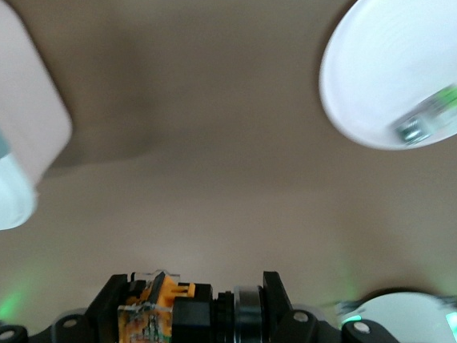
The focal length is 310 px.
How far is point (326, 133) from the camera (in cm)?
37.1
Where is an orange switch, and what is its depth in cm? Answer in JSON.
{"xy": [166, 290], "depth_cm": 14.2}
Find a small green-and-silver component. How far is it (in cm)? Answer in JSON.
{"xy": [428, 115], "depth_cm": 32.3}
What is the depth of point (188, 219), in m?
0.491
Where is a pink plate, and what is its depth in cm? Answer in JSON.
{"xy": [373, 66], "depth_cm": 31.5}
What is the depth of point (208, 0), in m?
0.305
